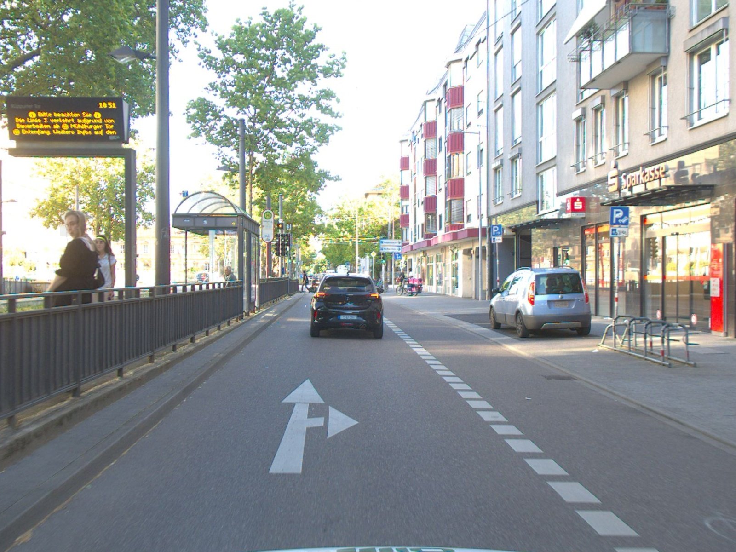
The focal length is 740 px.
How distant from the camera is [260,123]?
27475 millimetres

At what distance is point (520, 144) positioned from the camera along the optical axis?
3371 centimetres

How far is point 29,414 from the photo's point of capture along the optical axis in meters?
5.86

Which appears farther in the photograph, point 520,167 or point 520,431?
point 520,167

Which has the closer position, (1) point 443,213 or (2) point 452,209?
(2) point 452,209

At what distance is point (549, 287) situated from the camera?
17.6m

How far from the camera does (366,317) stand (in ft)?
54.2

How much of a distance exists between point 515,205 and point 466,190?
11401mm

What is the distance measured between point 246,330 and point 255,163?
11651mm

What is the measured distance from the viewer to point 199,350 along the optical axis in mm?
12139

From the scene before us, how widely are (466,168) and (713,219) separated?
29189mm

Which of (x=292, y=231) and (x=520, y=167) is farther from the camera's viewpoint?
(x=292, y=231)

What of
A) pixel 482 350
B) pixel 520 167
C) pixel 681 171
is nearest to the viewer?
pixel 482 350

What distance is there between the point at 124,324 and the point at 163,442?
223cm

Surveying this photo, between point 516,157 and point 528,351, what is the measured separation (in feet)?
71.7

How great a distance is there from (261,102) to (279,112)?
4768mm

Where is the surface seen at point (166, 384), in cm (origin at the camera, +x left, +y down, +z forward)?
(238, 122, 873)

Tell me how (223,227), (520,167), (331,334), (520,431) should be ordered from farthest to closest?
(520,167), (223,227), (331,334), (520,431)

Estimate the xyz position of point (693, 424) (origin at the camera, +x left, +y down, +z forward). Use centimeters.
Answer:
(-339, 147, 779)

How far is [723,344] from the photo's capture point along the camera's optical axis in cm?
1482

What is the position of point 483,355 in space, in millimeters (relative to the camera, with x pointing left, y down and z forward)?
(-2116, 1400, 13711)

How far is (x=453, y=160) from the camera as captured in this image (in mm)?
47381

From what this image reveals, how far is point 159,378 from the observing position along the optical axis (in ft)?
29.9
